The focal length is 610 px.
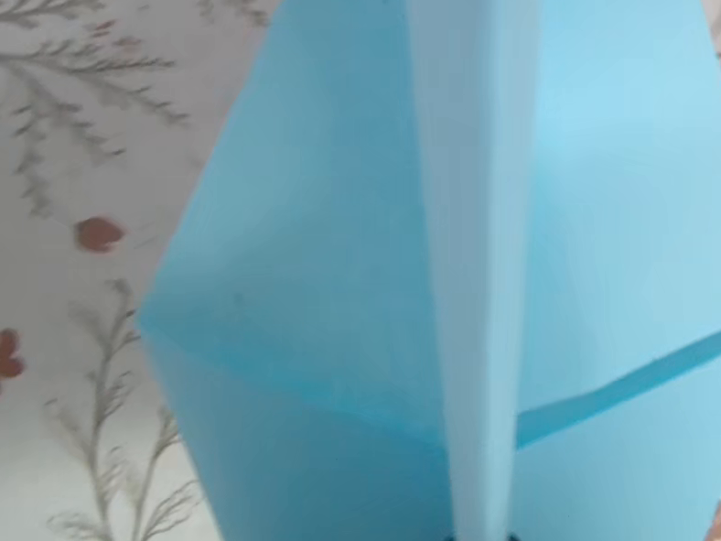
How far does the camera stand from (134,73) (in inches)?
7.15

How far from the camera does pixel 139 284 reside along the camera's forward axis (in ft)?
0.59

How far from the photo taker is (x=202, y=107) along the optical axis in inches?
7.08

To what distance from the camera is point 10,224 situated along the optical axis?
184 millimetres

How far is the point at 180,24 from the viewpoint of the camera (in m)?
0.18

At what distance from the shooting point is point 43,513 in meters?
0.18

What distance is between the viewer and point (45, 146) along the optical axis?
7.22 inches

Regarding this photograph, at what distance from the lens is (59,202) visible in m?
0.18
